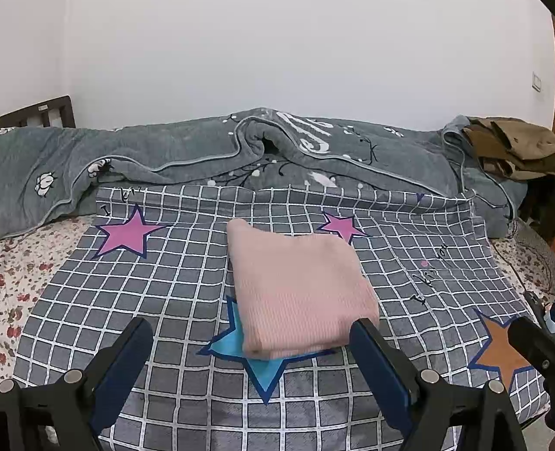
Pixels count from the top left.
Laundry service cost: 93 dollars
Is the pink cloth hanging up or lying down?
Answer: Lying down
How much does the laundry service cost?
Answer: The laundry service costs 93 dollars.
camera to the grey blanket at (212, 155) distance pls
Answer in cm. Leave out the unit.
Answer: 63.7
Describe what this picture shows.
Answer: A pink piece of cloth lies on a bed with a grey checked, star-patterned sheet, with a rumpled grey-green blanket along the back, a brown garment at the right and dark gripper fingers in the foreground.
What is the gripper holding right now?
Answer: Nothing
